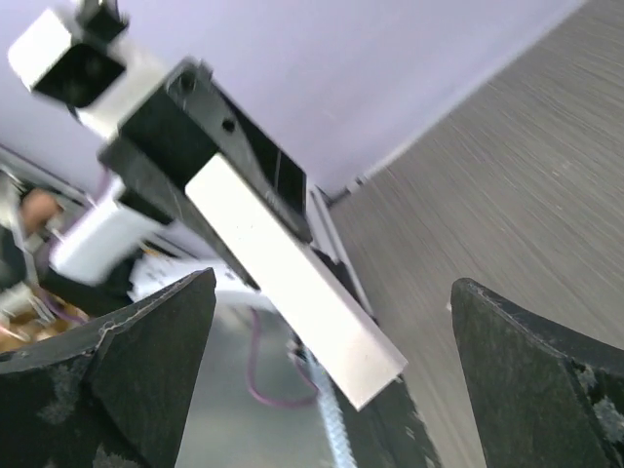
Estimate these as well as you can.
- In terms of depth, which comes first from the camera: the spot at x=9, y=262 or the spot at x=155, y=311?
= spot at x=155, y=311
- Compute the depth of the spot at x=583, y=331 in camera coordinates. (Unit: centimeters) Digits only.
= 42.8
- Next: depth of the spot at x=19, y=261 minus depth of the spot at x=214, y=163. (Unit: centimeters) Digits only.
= 39.5
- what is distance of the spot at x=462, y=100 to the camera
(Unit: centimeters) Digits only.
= 72.3
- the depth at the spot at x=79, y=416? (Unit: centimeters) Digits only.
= 7.5
